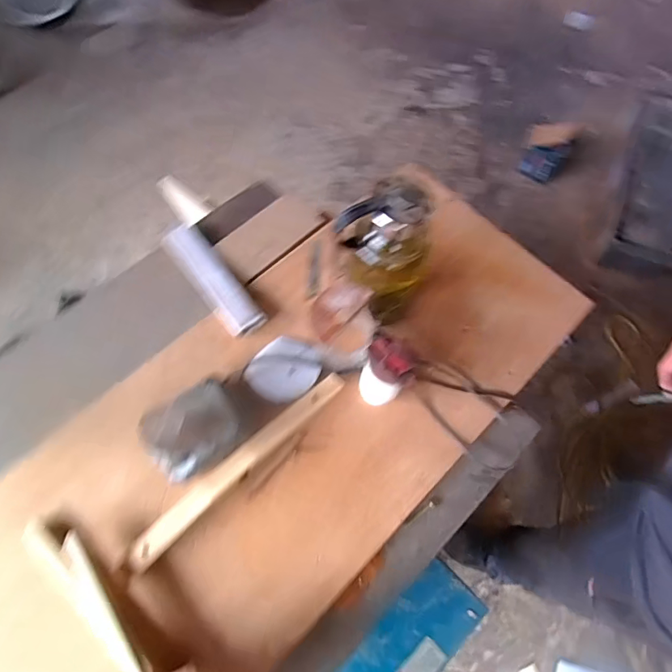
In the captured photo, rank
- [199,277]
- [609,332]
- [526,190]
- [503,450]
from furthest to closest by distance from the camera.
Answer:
1. [526,190]
2. [609,332]
3. [199,277]
4. [503,450]

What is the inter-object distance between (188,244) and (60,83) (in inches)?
67.07

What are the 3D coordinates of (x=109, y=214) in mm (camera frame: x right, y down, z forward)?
(-883, -473, 1755)

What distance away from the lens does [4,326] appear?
1514 millimetres

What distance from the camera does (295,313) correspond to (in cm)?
64.2

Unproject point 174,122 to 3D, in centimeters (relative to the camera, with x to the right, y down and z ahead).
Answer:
(-66.9, -88.2, 186.6)

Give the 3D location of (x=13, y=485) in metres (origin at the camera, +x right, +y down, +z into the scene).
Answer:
(-0.374, 0.174, 0.523)

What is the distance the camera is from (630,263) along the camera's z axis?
5.217 feet

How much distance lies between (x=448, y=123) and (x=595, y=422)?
1328mm

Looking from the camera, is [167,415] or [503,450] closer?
[167,415]

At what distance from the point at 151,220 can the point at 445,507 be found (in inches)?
59.93

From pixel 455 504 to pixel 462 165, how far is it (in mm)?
1573

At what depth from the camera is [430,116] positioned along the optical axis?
1.95 m

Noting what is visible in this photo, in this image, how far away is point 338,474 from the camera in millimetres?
560

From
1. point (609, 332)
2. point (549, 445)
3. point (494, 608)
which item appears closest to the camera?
point (494, 608)

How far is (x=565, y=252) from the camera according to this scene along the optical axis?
169.1cm

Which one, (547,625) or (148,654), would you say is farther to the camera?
(547,625)

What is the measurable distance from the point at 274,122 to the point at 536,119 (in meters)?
1.14

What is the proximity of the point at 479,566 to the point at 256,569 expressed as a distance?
2.986 feet

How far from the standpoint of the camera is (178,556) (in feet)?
1.66

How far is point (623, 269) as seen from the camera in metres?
1.62

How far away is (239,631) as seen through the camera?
0.47 metres
